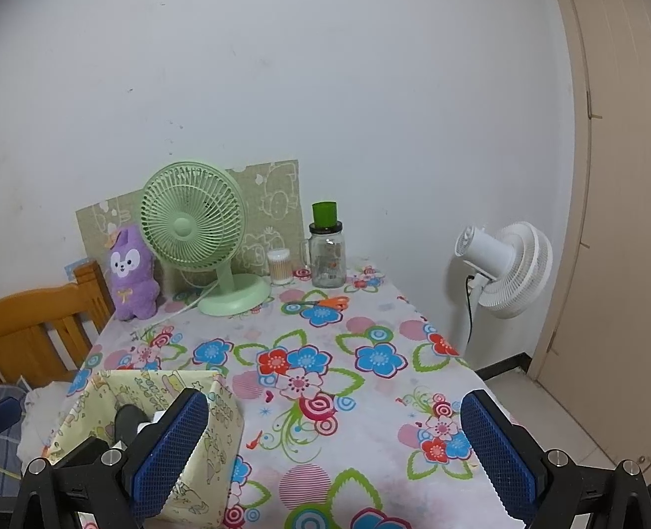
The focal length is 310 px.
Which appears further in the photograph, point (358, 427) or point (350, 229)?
point (350, 229)

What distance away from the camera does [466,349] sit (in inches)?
44.52

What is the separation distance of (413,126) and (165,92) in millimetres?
626

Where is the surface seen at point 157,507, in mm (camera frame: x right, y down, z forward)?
(-50, 67, 57)

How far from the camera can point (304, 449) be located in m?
0.310

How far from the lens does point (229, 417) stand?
0.301m

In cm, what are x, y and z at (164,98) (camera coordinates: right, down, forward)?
(-37.4, -40.5, 57.1)

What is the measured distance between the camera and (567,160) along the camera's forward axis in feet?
2.899

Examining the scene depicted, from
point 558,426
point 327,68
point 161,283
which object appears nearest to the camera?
point 327,68

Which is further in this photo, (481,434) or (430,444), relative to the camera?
(430,444)

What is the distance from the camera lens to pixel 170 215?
1.599ft

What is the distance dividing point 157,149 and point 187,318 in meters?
0.408

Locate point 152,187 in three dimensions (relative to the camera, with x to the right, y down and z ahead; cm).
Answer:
(-30.9, -14.6, 47.5)

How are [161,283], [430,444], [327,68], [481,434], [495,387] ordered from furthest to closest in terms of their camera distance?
[495,387] > [161,283] > [327,68] > [430,444] > [481,434]

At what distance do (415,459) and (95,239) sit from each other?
2.766 ft

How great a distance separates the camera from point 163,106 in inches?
22.77

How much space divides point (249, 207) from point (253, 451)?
561 millimetres

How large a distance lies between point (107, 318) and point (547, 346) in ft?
5.560

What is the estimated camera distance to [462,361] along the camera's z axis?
0.428m

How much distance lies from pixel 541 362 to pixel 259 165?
143.4 centimetres

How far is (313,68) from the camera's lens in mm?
631

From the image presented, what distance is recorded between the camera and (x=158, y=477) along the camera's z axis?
0.203 feet

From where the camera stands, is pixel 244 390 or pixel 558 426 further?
pixel 558 426
